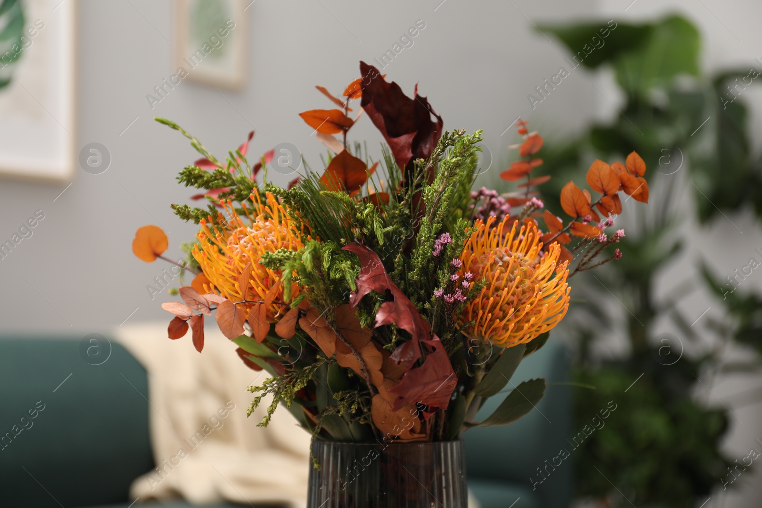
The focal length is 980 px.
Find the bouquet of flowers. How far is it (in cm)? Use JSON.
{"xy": [388, 268], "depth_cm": 84.2}
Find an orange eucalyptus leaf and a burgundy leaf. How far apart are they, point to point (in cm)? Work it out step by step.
Orange eucalyptus leaf: pixel (327, 120), depth ≈ 87.0 cm
Burgundy leaf: pixel (399, 117), depth ≈ 86.2 cm
Difference across the image ≈ 6.4 cm
Depth difference = 87.0 − 86.2 = 0.8 cm
Straight-line distance = √(difference across the image² + depth difference²) = √(6.4² + 0.8²) = 6.4 cm
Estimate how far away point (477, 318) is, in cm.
80.7
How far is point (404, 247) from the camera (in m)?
0.84
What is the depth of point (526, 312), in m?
0.80
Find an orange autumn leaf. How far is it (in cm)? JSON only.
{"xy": [396, 420], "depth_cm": 81.1}
